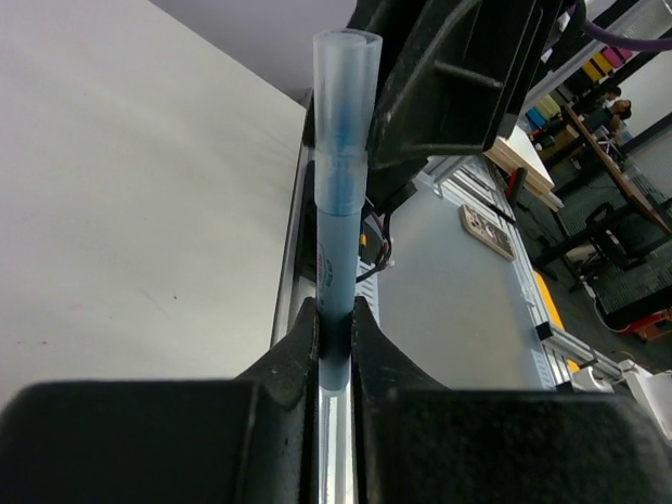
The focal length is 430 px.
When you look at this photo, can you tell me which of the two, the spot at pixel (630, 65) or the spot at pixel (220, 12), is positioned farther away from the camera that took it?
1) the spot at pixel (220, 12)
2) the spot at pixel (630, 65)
2) the spot at pixel (630, 65)
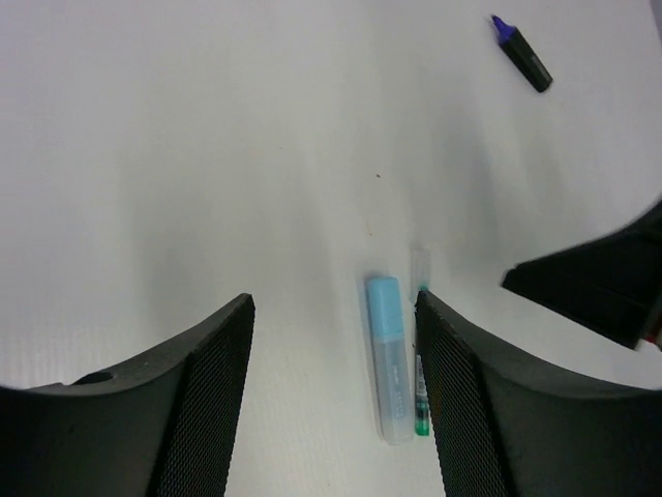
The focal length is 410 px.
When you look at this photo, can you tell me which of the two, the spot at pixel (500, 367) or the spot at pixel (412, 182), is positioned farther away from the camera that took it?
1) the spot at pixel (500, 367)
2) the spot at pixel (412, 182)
2) the spot at pixel (412, 182)
